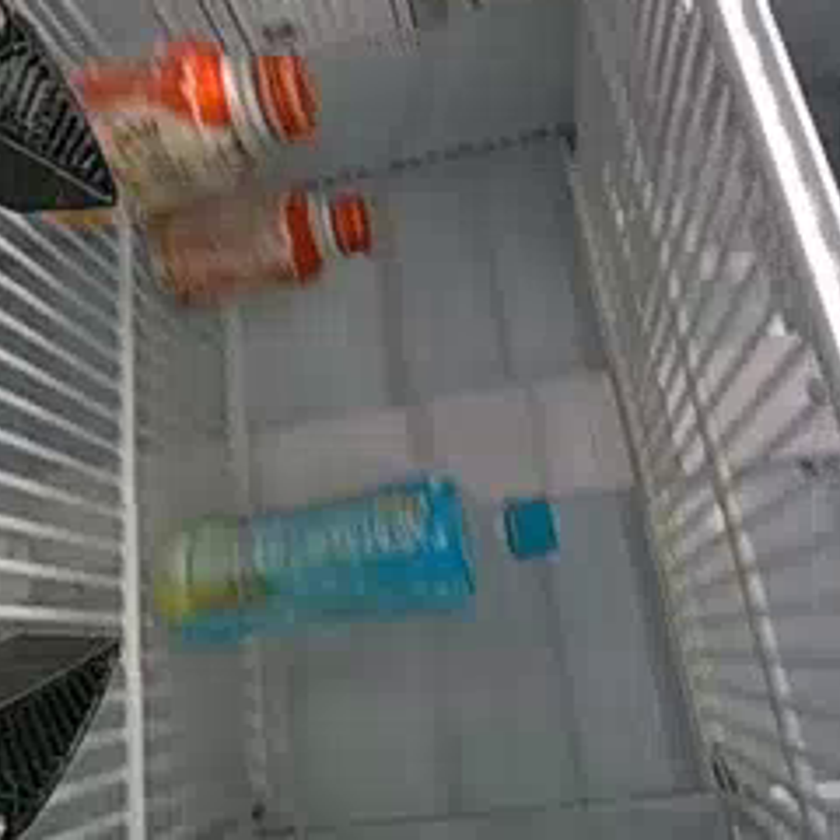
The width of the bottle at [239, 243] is 5.0 cm.
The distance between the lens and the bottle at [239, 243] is 44.0 cm.
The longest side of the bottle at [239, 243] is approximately 12.8 cm.
